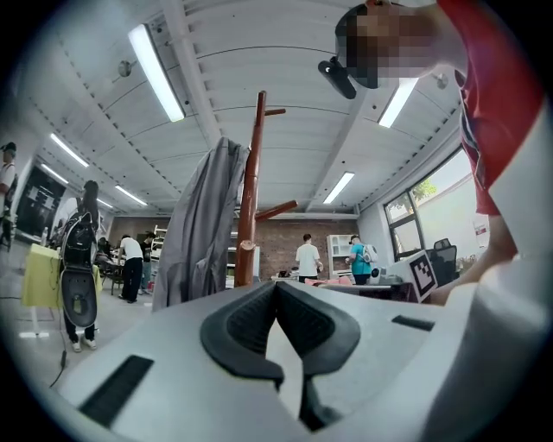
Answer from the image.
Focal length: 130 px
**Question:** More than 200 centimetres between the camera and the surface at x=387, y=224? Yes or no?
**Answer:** Yes.

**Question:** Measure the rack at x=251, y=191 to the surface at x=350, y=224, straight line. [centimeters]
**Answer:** Approx. 477 centimetres.

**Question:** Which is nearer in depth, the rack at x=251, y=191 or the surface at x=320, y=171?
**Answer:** The rack at x=251, y=191.

